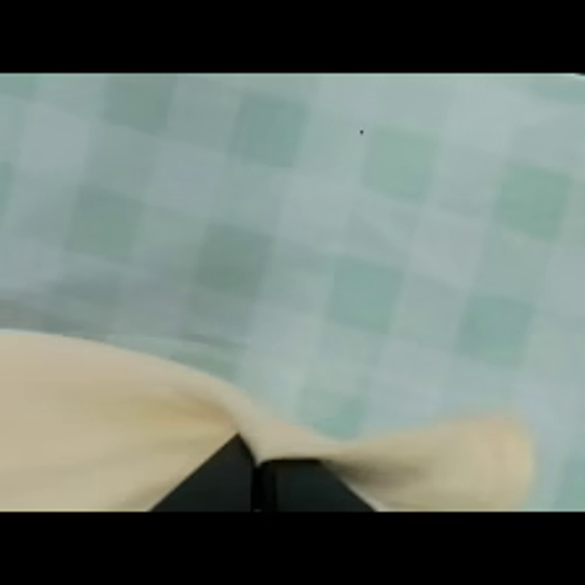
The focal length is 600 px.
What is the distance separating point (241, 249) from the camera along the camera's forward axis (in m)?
0.352

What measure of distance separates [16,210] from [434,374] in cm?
26.4

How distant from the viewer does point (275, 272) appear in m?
0.351

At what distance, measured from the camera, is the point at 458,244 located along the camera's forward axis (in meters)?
0.349

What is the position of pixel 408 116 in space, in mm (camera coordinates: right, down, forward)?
(90, -122, 348)

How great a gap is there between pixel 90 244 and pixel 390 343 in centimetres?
18.6

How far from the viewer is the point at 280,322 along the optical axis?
1.154 feet

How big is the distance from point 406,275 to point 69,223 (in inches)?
7.89

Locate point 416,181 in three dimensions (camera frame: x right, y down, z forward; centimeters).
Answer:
(9.5, -8.4, 34.9)

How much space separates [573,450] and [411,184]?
0.181 meters

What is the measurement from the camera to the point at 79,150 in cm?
35.2

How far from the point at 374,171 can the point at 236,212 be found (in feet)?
0.277

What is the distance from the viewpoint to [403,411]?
351 mm

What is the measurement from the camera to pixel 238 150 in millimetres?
351

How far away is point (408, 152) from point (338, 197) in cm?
4.8

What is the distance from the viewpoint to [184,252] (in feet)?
1.156

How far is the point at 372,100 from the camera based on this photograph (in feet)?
1.144

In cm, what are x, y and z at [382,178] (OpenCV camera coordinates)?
(7.5, -8.6, 34.9)
